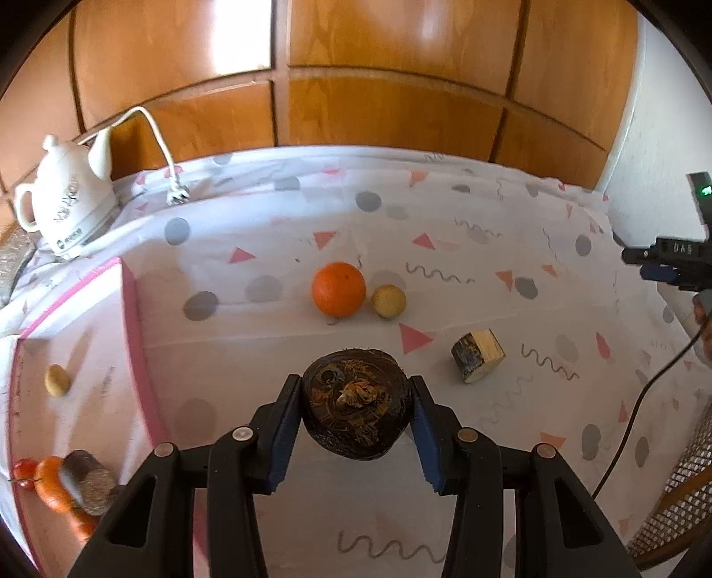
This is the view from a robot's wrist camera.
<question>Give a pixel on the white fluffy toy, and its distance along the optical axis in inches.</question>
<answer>No white fluffy toy in view, so I can't say.</answer>
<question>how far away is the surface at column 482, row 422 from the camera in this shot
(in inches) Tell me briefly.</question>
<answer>The surface at column 482, row 422 sits about 6.1 inches away.</answer>
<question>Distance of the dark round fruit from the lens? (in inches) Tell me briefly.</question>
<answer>Its depth is about 3.7 inches.</answer>
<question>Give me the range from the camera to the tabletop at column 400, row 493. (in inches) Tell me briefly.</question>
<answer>The depth is 4.9 inches.</answer>
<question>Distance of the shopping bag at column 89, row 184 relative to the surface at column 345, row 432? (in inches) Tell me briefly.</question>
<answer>I can't find the shopping bag in this picture.</answer>
